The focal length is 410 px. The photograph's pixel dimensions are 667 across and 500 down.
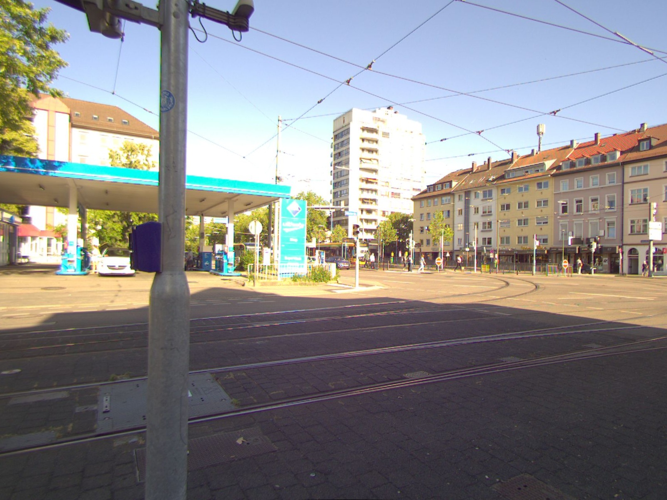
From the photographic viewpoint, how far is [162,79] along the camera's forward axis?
159cm

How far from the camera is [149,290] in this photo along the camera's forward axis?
1505 cm

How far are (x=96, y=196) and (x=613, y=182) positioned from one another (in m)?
60.1

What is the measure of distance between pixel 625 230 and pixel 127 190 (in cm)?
5822

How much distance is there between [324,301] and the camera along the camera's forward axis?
40.0 ft

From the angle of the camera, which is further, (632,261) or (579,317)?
(632,261)

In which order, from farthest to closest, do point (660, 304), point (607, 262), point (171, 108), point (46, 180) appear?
point (607, 262) > point (46, 180) > point (660, 304) > point (171, 108)

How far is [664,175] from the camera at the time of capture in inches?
1934

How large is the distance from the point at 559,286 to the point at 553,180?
5160 centimetres

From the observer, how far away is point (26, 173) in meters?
19.7

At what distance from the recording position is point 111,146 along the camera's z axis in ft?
187

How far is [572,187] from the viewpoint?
59.3 m

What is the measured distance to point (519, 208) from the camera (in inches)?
2647

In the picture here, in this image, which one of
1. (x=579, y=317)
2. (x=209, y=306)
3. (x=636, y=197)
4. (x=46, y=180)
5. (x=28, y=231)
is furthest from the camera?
(x=636, y=197)

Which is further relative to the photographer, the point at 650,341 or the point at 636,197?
the point at 636,197

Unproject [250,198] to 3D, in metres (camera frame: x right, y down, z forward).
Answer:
(-5.42, -3.22, 27.17)

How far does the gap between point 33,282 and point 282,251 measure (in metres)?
9.86

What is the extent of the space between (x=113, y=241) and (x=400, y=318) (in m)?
49.8

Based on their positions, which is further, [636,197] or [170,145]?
[636,197]

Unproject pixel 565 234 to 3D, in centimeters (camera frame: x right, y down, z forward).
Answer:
(3472, -222, 6028)

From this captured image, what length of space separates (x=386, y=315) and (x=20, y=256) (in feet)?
137

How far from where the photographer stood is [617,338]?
22.3 ft

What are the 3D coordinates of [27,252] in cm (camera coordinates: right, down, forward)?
(-2998, 29, 4145)
